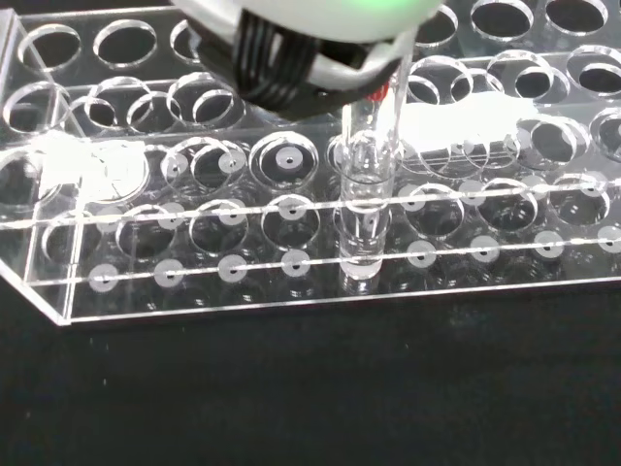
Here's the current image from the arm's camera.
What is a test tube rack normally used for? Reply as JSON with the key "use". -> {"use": "holding test tubes upright"}
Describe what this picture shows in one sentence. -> A robot gripper is above a clear rack with round holes, with one clear test tube standing in it, on a dark surface.
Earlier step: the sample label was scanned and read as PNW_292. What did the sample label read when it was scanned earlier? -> PNW_292
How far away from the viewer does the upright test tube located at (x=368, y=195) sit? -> 6.9 in
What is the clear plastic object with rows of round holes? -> A test tube rack
